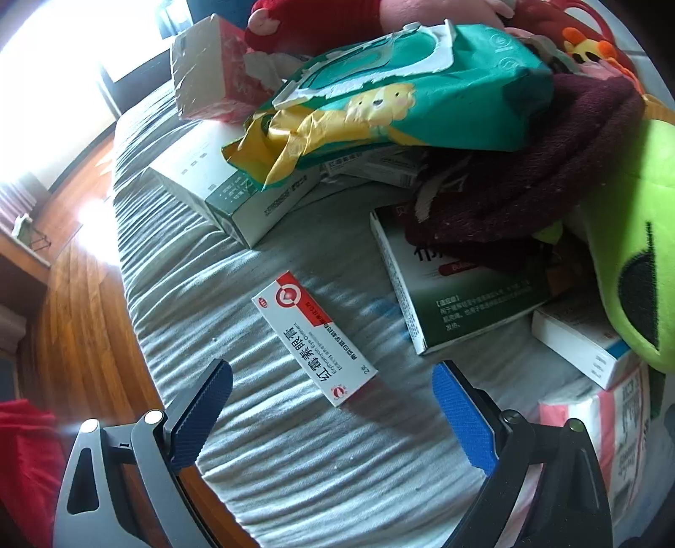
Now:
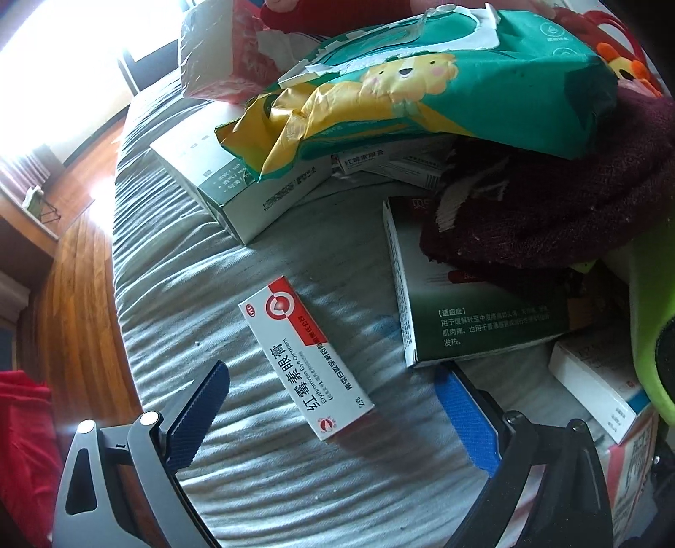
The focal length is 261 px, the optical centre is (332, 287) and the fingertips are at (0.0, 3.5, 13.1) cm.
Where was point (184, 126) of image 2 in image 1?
[179, 145]
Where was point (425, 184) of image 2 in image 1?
[400, 182]
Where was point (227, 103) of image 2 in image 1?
[218, 122]
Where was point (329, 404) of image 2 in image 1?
[339, 373]
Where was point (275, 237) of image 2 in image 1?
[277, 239]
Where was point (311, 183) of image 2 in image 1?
[304, 189]
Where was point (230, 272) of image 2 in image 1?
[239, 273]
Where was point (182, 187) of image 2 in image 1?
[184, 202]
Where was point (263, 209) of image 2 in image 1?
[265, 215]
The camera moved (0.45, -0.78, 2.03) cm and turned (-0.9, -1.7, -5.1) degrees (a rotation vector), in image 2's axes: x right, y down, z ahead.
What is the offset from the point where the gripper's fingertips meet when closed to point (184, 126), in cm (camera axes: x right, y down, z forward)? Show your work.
Match in image 1: (179, 145)
Lens distortion: too large to triangulate
Depth by eye ~ 16.0 cm
Right of the camera ~ -12.4 cm
Down from the camera ~ -13.5 cm
Offset = (right, down, depth) - fingertips = (-12.4, -13.5, 16.0) - (0.0, 3.5, 13.1) = (-12.4, -17.0, 2.9) cm
Between the fingers? no
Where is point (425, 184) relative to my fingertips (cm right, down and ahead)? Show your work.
Match in image 1: (400, 182)
Lens distortion: too large to triangulate
Depth by eye ~ 13.9 cm
Right of the camera ~ 5.5 cm
Down from the camera ~ -6.1 cm
Offset = (right, down, depth) - fingertips = (5.5, -6.1, 13.9) - (0.0, 3.5, 13.1) = (5.5, -9.6, 0.8) cm
Between the fingers? no
